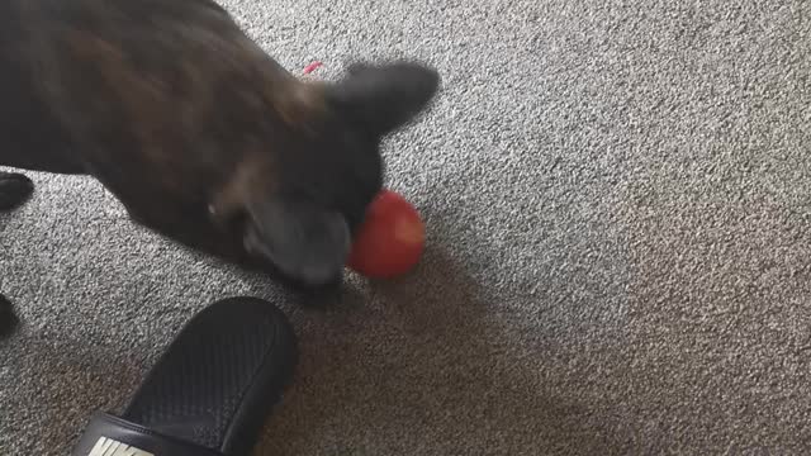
Prompt: Please report the distance between the lens and the small red object seen at 388,238.
Options: 32.3 centimeters | 117.3 centimeters | 61.6 centimeters | 223.6 centimeters
Response: 117.3 centimeters

Prompt: Before I do anything, I need to know how wide the small red object seen at 388,238 is.
Options: 3.7 centimeters | 7.0 centimeters
Response: 7.0 centimeters

